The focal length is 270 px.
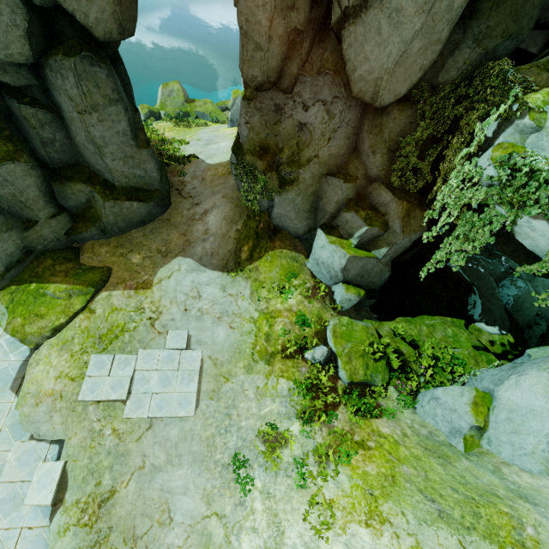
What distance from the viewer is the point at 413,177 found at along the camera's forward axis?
31.8 feet

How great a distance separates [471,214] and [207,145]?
54.5 ft

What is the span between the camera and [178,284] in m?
12.7

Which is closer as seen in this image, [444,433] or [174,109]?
[444,433]

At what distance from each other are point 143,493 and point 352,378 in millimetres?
7825

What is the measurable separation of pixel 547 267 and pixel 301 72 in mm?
9171

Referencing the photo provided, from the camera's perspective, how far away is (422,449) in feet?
26.7

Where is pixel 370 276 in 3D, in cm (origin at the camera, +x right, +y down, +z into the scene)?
(412, 9, 1182)

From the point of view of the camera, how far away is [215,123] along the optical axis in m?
26.9

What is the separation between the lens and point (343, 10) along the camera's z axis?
7.34 meters

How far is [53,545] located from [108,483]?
6.24ft

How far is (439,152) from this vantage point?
9992 millimetres

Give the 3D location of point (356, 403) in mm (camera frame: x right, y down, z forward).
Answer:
(2935, 4626, 9836)

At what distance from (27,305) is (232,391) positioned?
8.96m

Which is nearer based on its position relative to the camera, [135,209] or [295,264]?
[295,264]

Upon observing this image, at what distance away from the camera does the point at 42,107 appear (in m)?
10.7

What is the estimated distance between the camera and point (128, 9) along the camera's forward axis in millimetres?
9148

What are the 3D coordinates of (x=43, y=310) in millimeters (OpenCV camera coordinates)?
(-9277, 1429, 11016)

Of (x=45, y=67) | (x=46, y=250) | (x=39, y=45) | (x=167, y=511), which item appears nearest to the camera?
(x=167, y=511)

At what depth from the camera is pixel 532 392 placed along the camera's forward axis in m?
7.04

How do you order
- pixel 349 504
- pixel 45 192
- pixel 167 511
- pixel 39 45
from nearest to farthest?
pixel 349 504, pixel 167 511, pixel 39 45, pixel 45 192

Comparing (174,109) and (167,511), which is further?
(174,109)

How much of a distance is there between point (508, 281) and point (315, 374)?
1408 centimetres
